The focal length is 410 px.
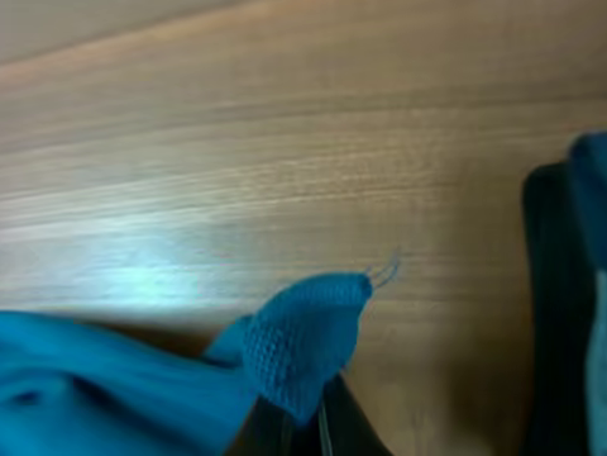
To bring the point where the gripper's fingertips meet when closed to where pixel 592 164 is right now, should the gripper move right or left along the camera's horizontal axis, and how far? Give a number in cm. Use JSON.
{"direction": "right", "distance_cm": 11.0}

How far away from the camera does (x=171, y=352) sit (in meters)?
0.290

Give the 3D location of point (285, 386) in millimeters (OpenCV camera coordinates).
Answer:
(-3, 29, 75)

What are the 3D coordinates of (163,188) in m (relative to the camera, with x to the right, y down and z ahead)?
(-0.107, -0.031, 0.317)

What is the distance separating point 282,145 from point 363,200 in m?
0.073

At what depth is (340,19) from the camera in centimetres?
29.8

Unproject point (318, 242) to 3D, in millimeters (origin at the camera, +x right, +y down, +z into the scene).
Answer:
(10, 10, 273)

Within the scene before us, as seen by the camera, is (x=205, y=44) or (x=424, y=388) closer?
(x=424, y=388)

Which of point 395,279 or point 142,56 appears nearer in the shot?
point 395,279

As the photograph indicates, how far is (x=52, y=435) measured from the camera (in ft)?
0.939

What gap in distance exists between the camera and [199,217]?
0.995 feet

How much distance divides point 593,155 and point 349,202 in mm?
143

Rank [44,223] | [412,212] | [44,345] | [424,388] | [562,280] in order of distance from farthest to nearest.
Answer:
1. [44,223]
2. [44,345]
3. [412,212]
4. [424,388]
5. [562,280]

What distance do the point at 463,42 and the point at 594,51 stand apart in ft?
0.253

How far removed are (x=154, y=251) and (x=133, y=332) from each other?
61 millimetres

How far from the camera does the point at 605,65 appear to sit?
0.240m

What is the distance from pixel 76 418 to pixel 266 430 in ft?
0.954

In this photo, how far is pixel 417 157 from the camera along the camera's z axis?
26.3 cm

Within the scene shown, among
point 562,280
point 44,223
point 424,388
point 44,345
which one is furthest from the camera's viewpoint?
point 44,223

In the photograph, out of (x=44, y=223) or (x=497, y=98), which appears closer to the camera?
(x=497, y=98)

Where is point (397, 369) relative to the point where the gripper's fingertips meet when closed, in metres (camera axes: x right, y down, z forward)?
(0.055, 0.050, 0.149)

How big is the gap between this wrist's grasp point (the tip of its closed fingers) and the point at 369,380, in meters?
0.168

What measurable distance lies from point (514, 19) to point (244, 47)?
0.191m

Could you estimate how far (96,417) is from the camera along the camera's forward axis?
0.937 ft

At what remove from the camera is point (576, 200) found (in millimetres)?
167

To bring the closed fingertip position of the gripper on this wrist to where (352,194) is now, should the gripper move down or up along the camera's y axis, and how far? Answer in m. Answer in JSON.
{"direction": "up", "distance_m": 0.057}

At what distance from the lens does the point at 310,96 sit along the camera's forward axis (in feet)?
0.965
